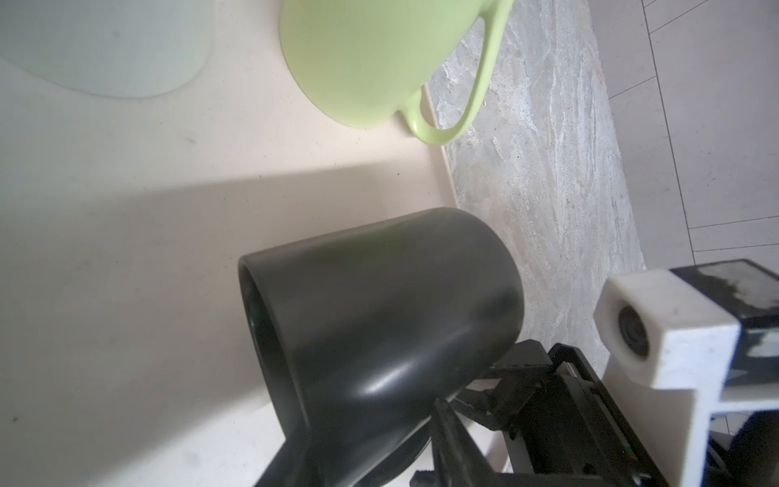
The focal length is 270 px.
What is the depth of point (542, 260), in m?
0.283
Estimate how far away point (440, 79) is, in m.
0.224
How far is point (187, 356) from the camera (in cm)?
11.7
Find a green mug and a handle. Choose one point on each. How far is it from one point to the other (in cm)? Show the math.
Green mug: pixel (363, 49), depth ≈ 12.4 cm
Handle: pixel (431, 132), depth ≈ 18.2 cm
Gap in the image plane ≈ 4.4 cm
Depth gap = 18.2 − 12.4 = 5.8 cm
Distance = √(gap in the image plane² + depth gap²) = √(4.4² + 5.8²) = 7.3 cm
